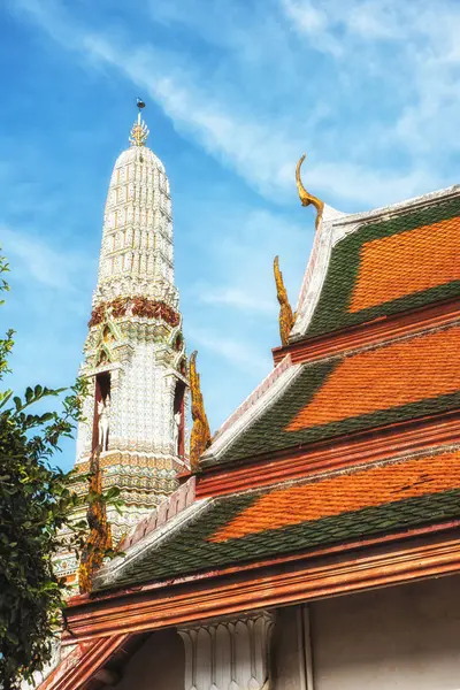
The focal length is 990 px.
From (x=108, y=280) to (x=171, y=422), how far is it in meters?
5.97

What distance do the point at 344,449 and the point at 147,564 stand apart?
171 cm

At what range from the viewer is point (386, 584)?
17.9 ft

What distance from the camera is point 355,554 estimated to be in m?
5.57

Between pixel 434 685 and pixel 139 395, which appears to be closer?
pixel 434 685

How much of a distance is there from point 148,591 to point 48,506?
86 centimetres

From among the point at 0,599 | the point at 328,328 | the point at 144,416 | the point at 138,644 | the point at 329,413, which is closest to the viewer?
the point at 0,599

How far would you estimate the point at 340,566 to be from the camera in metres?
5.59

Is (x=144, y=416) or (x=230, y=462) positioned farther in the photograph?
(x=144, y=416)

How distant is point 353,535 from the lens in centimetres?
564

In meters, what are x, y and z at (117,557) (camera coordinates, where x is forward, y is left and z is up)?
(6.95, 0.79, -1.49)

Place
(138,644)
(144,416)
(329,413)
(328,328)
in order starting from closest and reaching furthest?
1. (138,644)
2. (329,413)
3. (328,328)
4. (144,416)

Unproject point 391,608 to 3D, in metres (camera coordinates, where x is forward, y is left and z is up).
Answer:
(6.01, -0.98, -1.60)

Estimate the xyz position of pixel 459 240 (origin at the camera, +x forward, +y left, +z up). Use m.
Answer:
(10.96, -2.54, 1.15)

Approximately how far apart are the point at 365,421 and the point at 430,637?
2174 millimetres

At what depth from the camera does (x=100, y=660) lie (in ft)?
20.5

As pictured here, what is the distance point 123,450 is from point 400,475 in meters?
22.8

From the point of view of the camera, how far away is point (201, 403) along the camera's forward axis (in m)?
8.37

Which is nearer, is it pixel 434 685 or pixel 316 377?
pixel 434 685

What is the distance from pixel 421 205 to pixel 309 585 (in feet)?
24.4

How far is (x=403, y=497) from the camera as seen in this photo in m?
6.26

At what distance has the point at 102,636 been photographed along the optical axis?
20.4 ft

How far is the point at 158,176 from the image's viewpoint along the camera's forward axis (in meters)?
36.2
